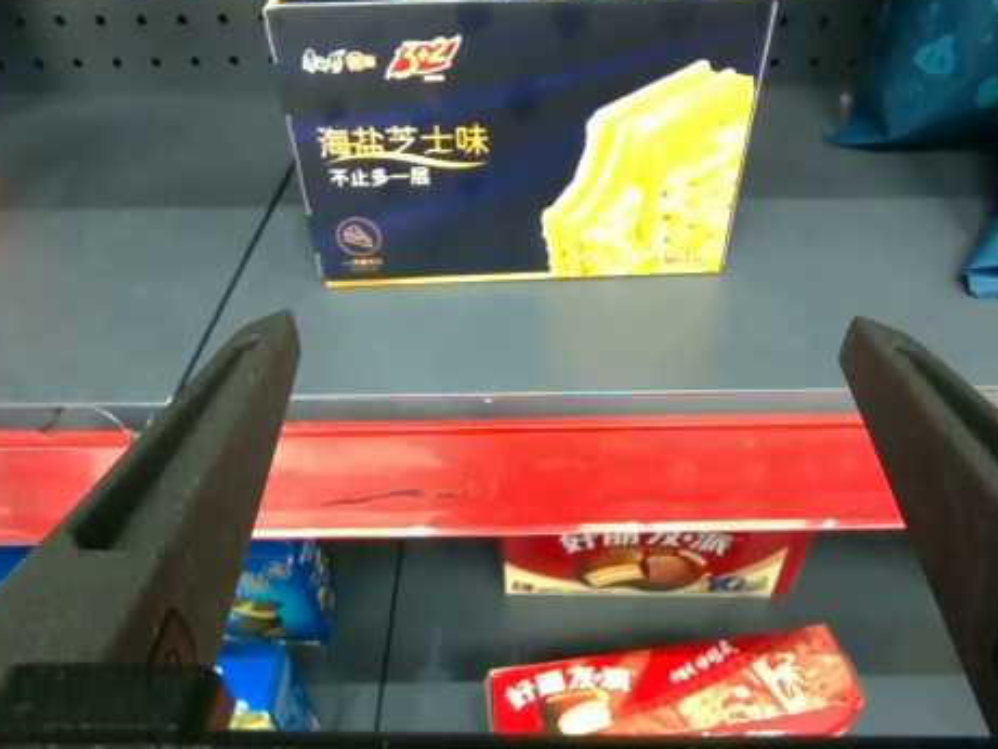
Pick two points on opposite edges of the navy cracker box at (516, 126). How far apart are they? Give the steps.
Real span ~ 18.6 cm
Edge pixels: (290, 134), (753, 118)
Span in pixels = sqrt((753 - 290)**2 + (134 - 118)**2) = 463 px
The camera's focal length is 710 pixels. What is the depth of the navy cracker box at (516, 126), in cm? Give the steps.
Distance = focal length * real span / span in pixels = 710 * 18.6 / 463 = 28.5 cm
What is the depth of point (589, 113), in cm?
28.1
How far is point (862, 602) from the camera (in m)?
0.67
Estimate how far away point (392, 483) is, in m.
0.26
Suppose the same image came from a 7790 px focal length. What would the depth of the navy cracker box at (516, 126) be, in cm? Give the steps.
Distance = focal length * real span / span in pixels = 7790 * 18.6 / 463 = 312.9 cm
